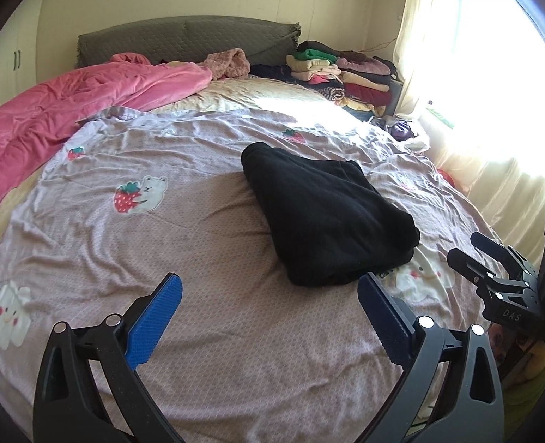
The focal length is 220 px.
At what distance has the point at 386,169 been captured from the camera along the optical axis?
48.3 centimetres

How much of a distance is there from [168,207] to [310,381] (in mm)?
277

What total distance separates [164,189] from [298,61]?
6.195ft

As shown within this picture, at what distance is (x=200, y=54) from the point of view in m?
1.43

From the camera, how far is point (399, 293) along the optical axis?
0.771ft

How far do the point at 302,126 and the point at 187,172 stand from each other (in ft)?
1.33

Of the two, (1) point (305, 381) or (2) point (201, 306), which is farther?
(2) point (201, 306)

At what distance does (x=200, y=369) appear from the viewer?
0.487ft

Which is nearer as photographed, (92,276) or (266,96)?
(92,276)

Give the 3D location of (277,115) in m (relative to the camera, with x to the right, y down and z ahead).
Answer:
(0.018, -0.330, 0.621)

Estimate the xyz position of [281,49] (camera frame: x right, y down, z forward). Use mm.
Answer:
(93, -1636, 1600)

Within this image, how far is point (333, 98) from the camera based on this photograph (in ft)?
4.89

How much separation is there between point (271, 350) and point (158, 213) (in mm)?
225

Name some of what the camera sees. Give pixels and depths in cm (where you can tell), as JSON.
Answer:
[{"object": "folded black fleece garment", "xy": [325, 209], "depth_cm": 23.4}, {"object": "crumpled pink quilt", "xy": [68, 103]}, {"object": "wide bed", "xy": [234, 344], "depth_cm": 17.1}]

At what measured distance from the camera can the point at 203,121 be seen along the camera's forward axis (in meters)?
0.47

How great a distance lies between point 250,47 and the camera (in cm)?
151.5

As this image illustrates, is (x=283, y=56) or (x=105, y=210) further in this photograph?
(x=283, y=56)

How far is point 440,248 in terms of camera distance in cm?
30.5
